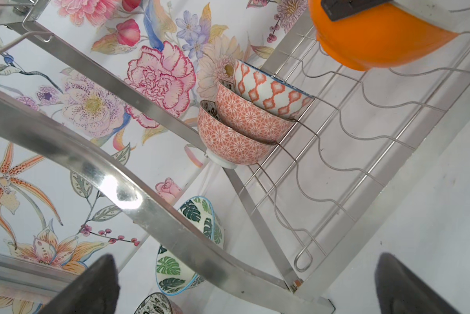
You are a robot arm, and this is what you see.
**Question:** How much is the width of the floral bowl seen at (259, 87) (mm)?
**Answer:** 37 millimeters.

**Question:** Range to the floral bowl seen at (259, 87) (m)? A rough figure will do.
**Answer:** 0.31 meters.

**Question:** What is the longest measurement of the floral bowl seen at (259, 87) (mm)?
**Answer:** 95 millimeters.

